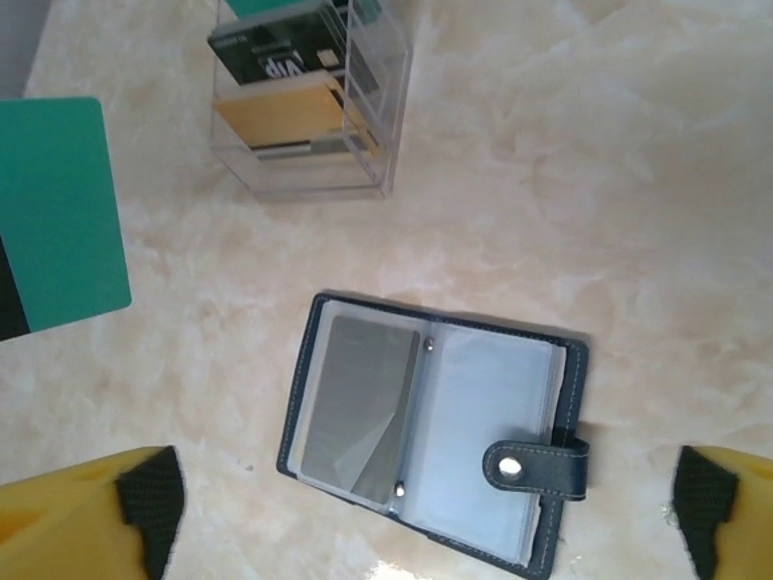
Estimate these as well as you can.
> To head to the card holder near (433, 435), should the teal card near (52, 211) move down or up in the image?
down
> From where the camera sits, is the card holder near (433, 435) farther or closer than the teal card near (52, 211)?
farther
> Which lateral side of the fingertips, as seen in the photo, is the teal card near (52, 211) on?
left
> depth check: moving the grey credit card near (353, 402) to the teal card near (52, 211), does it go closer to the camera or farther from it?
closer
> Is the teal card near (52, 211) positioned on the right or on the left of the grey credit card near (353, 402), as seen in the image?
left
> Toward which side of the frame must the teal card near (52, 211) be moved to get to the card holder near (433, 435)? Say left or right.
right
